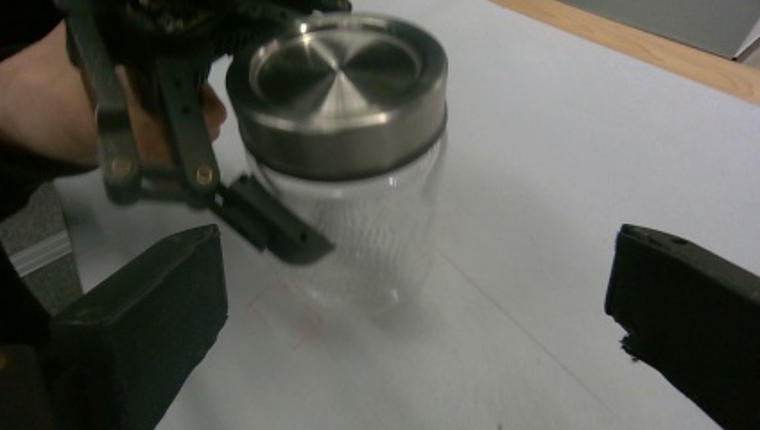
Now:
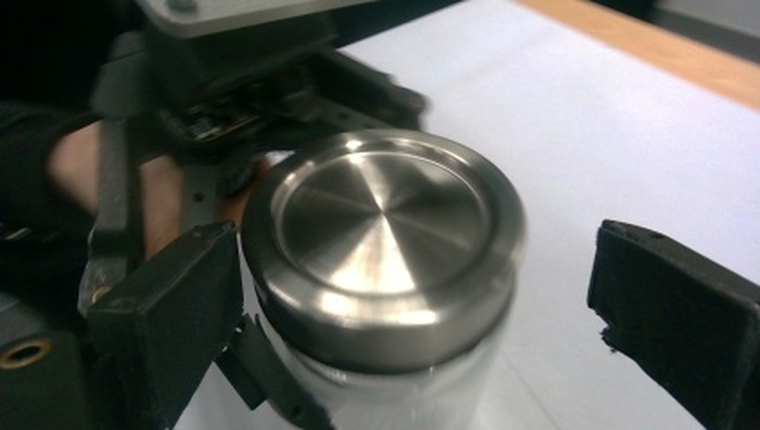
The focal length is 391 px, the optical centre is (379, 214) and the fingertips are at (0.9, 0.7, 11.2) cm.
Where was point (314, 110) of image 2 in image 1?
[259, 8]
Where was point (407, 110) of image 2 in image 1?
[333, 7]
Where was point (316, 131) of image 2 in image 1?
[260, 30]
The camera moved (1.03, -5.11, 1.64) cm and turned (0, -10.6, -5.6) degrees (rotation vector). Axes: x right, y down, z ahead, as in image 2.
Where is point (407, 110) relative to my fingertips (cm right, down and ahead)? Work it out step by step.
Match in image 1: (333, 7)
Lens distortion: small
With the camera's turn undone = (333, 7) rotated by (0, 10.6, 5.6) degrees = (426, 7)
Disparity in y = 7 - 110 = -103 px
Pixels from centre = 7 - 214 = -207 px
Depth = (focal length * move down - pixels from centre * move ahead) / disparity = (391 * (-5.11) - (-207) * 1.64) / (-103) = (-1998.01 - (-339.48)) / (-103) = -1658.53 / (-103) = 16.1 cm
Right of the camera = (x - centre x) * depth / focal length = (407 - 379) * 16.1 / 391 = 1.2 cm
Down from the camera = (y - centre y) * depth / focal length = (110 - 214) * 16.1 / 391 = -4.3 cm
Offset = (right, down, depth) - fingertips = (1.2, -4.3, 16.1) - (0.9, 0.7, 11.2) = (0.3, -5.0, 4.9) cm
Between the fingers? no
